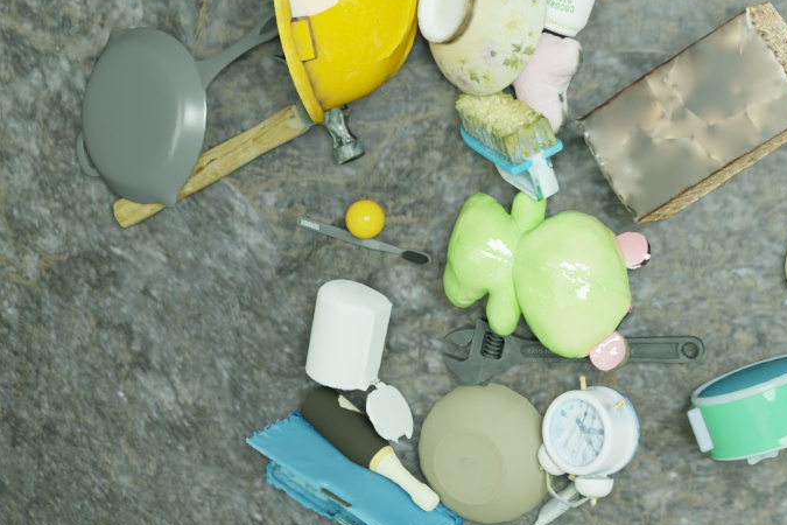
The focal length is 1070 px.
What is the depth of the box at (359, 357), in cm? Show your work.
Edges: (354, 281), (385, 439)
Actual size ~ 16.9 cm
Apparent size = sqrt((385 - 354)**2 + (439 - 281)**2) = 161 px
Distance = focal length * actual size / apparent size = 1070 * 16.9 / 161 = 112.3 cm
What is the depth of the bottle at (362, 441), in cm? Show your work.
Edges: (309, 394), (435, 508)
Actual size ~ 18.2 cm
Apparent size = sqrt((435 - 309)**2 + (508 - 394)**2) = 170 px
Distance = focal length * actual size / apparent size = 1070 * 18.2 / 170 = 114.6 cm
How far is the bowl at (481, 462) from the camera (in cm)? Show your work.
Edges: (488, 384), (488, 524)
Actual size ~ 14.5 cm
Apparent size = 524 - 384 = 140 px
Distance = focal length * actual size / apparent size = 1070 * 14.5 / 140 = 110.8 cm
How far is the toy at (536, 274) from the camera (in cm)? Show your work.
Edges: (448, 243), (630, 304)
Actual size ~ 18.2 cm
Apparent size = sqrt((630 - 448)**2 + (304 - 243)**2) = 192 px
Distance = focal length * actual size / apparent size = 1070 * 18.2 / 192 = 101.4 cm
